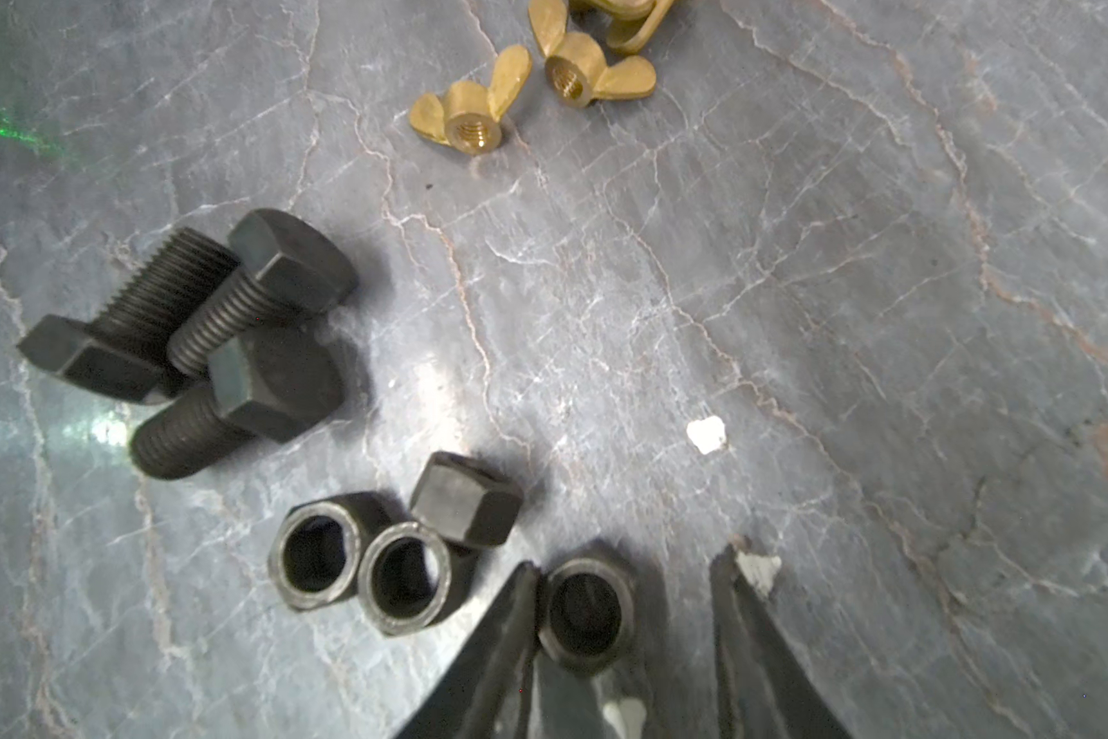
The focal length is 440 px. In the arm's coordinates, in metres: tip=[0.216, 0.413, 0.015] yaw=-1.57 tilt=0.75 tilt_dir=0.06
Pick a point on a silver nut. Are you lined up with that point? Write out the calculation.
Silver nut: at (414, 584)
Where the gripper would land if lowered straight down: (615, 591)
Gap right in the image ≈ -0.047 m
Gap up in the image ≈ 0.000 m
Image right, in the arm's axes = (cos(yaw), sin(yaw)) = (cos(-1.57), sin(-1.57)) = (0.001, -1.000)
Image up, in the arm's axes = (-sin(yaw), cos(yaw)) = (1.000, 0.001)
Move = gap right × image right + gap up × image up = -0.047 × (0.001, -1.000) + 0.000 × (1.000, 0.001) = (0.000, 0.047) m
Target = tip + move = (0.216, 0.413) + (0.000, 0.047) = (0.216, 0.460) m
Distance to move = √(0.000² + 0.047²) = 0.047 m
Lined up (within 0.02 m)? 0.047 ≥ 0.02, so no
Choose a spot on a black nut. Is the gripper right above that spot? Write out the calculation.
Black nut: at (466, 504)
Where the gripper would land if lowered straight down: (615, 591)
Gap right in the image ≈ -0.029 m
Gap up in the image ≈ 0.017 m
Image right, in the arm's axes = (cos(yaw), sin(yaw)) = (cos(-1.57), sin(-1.57)) = (0.001, -1.000)
Image up, in the arm's axes = (-sin(yaw), cos(yaw)) = (1.000, 0.001)
Move = gap right × image right + gap up × image up = -0.029 × (0.001, -1.000) + 0.017 × (1.000, 0.001) = (0.017, 0.029) m
Target = tip + move = (0.216, 0.413) + (0.017, 0.029) = (0.233, 0.442) m
Distance to move = √(0.017² + 0.029²) = 0.034 m
Lined up (within 0.02 m)? 0.034 ≥ 0.02, so no
